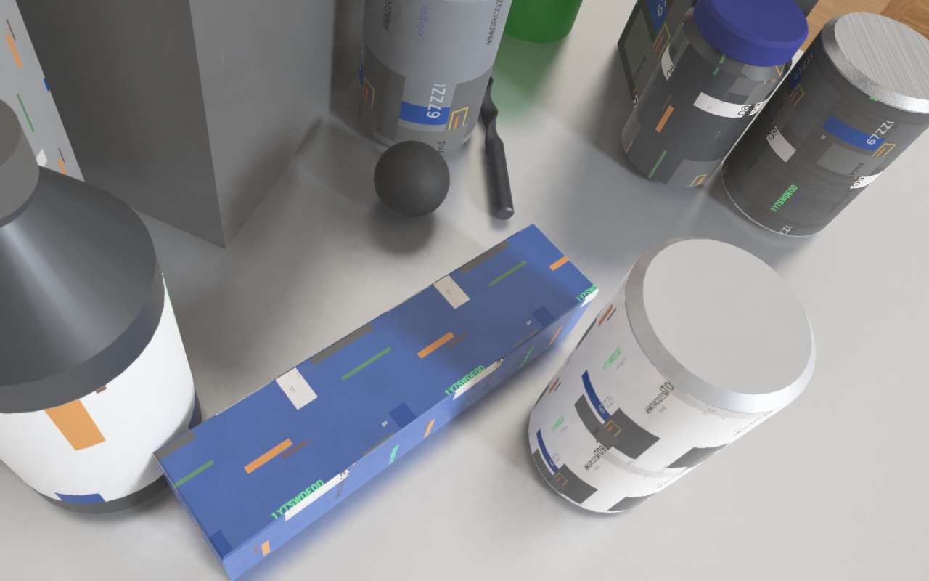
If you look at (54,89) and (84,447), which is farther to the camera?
(54,89)

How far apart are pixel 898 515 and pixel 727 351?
0.199 m

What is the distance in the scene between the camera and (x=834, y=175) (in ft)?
1.231

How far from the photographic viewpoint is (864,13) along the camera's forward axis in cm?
36.8

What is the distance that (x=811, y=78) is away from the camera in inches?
14.09

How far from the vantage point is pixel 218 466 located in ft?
0.805

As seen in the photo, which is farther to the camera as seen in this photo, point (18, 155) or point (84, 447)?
point (84, 447)

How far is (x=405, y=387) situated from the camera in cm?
27.6

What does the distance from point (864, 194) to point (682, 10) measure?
0.181m

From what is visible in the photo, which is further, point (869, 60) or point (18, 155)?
point (869, 60)

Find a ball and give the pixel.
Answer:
(411, 179)

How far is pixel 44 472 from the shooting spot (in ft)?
0.734

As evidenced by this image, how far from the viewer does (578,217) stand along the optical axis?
398 millimetres

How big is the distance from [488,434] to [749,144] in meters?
0.237

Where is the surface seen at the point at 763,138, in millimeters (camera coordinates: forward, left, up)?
(395, -171, 87)

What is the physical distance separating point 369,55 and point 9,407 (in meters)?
0.241

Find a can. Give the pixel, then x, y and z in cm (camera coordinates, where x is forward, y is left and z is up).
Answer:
(832,124), at (35.6, -18.9, 8.5)

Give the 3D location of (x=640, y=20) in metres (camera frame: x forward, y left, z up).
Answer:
(0.458, -0.116, 0.178)

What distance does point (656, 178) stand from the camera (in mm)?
418
